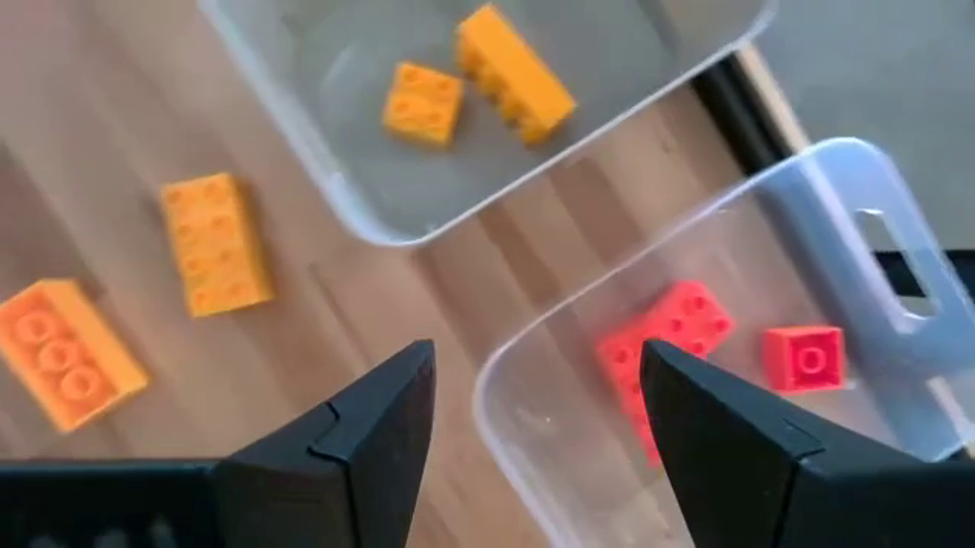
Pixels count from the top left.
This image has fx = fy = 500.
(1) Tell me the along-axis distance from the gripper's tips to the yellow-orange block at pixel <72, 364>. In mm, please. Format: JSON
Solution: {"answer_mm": 101}
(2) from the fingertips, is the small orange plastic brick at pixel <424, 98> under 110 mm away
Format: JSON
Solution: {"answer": false}
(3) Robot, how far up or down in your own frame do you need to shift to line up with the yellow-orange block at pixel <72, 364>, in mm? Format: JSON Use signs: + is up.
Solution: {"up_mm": -62}
